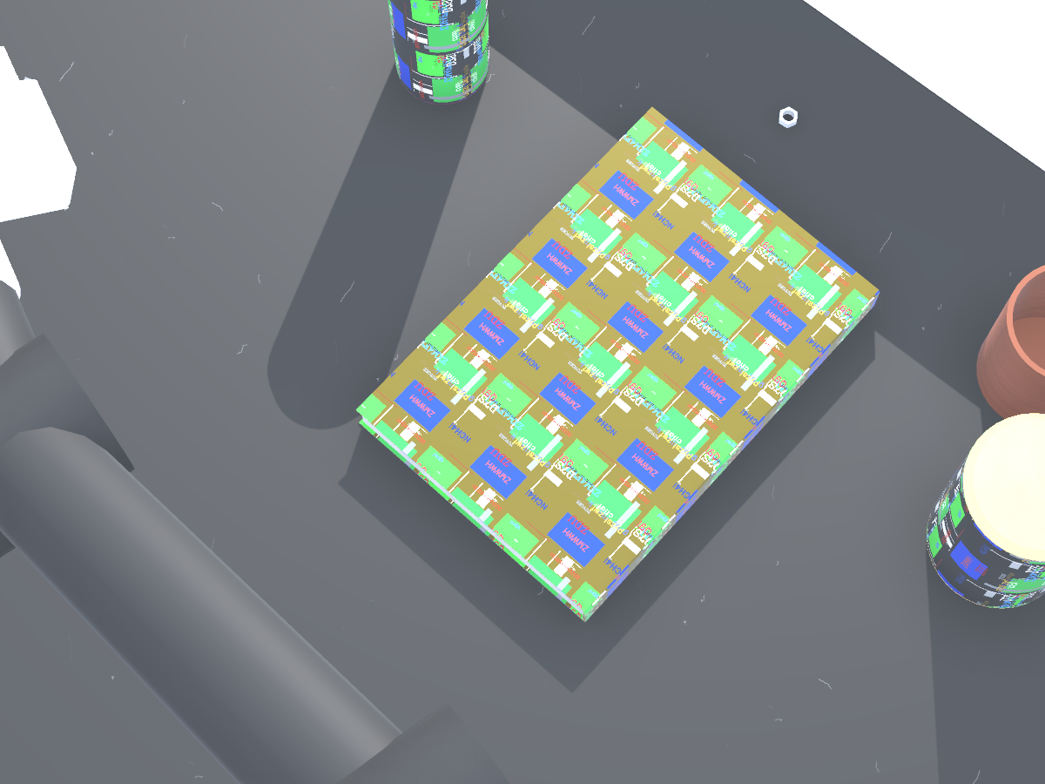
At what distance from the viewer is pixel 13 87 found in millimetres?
985

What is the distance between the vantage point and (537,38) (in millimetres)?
1242

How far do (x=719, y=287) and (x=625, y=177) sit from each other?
0.267ft

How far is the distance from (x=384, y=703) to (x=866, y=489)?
27.9 cm

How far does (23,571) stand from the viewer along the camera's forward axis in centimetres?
114.3

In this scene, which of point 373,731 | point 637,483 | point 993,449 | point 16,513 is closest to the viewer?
point 373,731

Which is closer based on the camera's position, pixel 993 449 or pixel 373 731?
pixel 373 731

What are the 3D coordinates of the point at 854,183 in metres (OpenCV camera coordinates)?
(0.185, -0.116, 1.213)

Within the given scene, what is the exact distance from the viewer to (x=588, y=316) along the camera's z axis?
1164 millimetres

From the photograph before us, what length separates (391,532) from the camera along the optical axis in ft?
3.77

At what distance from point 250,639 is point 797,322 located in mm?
478

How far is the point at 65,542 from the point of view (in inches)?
32.64

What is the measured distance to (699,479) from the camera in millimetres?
1135

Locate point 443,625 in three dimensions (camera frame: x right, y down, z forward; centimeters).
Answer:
(-4.1, 12.2, 113.4)

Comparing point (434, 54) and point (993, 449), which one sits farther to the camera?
point (434, 54)

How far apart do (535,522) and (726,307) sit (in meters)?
0.16

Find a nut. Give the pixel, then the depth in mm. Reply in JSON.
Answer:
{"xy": [790, 112], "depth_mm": 1224}

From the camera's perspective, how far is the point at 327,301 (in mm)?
1191
